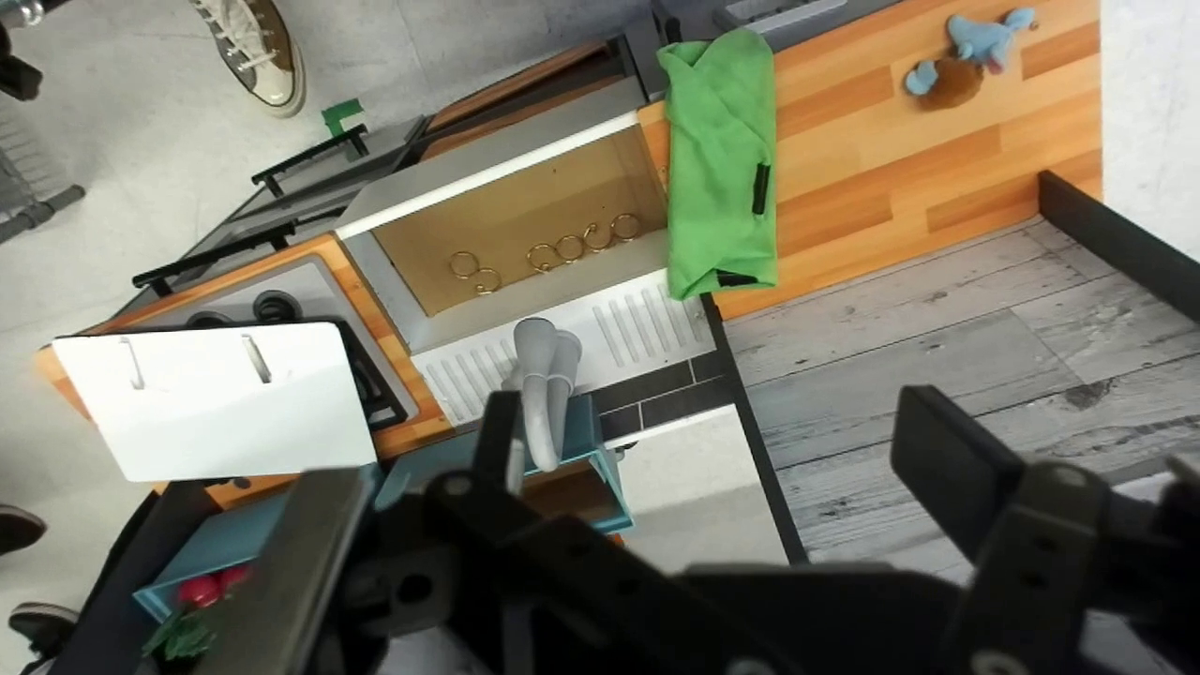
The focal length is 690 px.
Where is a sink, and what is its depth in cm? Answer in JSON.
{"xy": [554, 292], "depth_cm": 79.0}
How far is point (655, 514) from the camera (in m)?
1.800
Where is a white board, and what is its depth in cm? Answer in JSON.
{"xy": [215, 402], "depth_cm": 76.5}
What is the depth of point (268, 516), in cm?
83.6
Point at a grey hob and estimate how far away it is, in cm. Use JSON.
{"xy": [326, 292], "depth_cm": 72.2}
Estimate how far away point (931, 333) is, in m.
0.588
